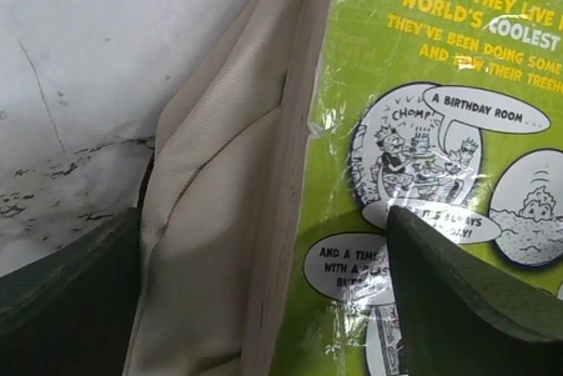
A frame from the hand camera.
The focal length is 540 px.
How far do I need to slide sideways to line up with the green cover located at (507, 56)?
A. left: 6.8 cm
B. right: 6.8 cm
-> B.
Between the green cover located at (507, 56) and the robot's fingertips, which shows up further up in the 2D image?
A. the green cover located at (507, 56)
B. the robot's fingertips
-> A.
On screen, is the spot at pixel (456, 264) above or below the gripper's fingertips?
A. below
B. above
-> A.
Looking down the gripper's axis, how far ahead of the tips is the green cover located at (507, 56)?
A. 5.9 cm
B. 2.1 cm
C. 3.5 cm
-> C.
